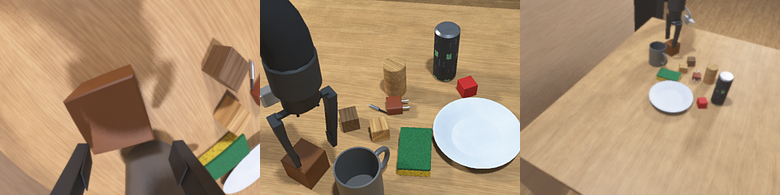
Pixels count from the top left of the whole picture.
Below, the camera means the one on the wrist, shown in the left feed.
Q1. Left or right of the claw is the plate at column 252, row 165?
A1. Right

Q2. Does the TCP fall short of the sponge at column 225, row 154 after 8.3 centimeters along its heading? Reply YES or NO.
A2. NO

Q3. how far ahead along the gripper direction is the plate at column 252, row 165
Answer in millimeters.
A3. 52 millimeters

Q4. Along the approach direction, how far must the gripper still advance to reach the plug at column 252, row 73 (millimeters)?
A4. 54 millimeters

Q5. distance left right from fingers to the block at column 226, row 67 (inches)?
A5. 3.7 inches to the right

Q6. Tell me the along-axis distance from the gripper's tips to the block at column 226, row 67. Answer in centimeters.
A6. 2.9 centimeters

